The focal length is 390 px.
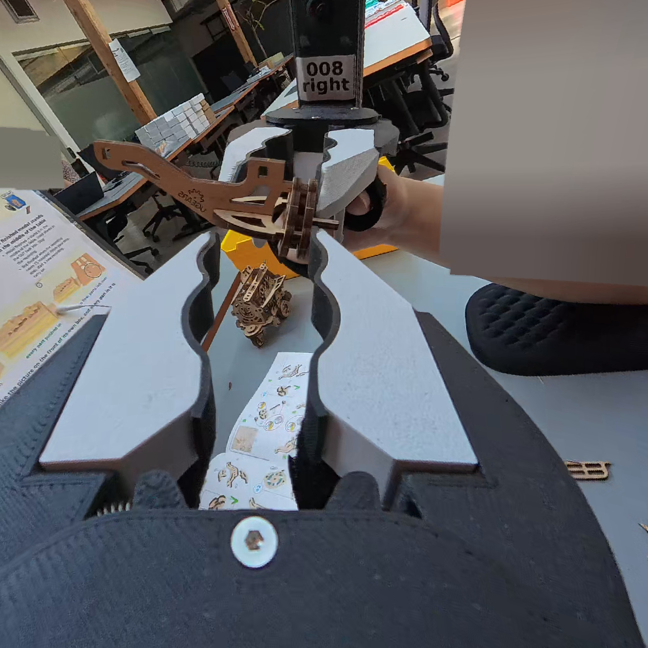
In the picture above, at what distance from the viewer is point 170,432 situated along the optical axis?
0.068 m

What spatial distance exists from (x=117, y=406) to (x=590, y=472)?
1.166 feet

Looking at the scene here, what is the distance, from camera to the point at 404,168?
243.4 centimetres

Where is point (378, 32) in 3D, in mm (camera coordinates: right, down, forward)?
(298, -1629, 2037)

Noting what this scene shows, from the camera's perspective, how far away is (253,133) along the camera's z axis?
0.205 metres

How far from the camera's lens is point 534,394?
0.389 m

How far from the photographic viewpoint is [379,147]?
0.187m

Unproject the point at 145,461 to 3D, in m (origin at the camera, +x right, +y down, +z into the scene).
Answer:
(-0.030, 0.022, 0.065)

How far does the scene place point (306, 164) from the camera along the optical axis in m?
0.234

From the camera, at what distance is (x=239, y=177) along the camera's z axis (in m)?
0.157

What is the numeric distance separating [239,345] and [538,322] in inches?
15.05

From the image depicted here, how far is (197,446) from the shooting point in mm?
75

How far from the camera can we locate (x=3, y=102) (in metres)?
3.781

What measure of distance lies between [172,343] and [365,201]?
152 mm

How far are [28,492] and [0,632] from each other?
19 millimetres

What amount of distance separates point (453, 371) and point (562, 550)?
31 millimetres

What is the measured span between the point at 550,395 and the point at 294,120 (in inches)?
12.54

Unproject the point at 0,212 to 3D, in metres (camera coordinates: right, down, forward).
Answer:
(-0.385, -0.132, 0.401)
